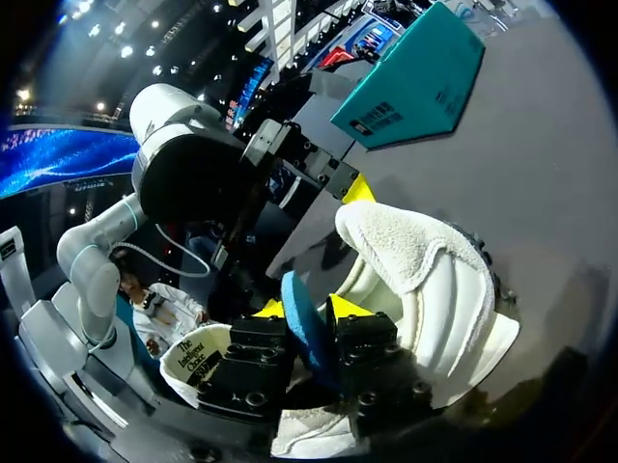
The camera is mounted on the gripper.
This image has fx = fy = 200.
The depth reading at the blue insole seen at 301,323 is 85 millimeters.
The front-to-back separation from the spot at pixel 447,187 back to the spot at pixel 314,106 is 2104 millimeters.
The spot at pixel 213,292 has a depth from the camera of 2621 millimeters.
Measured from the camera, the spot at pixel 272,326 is 80 millimeters away.
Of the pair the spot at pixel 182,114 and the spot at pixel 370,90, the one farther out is the spot at pixel 370,90.
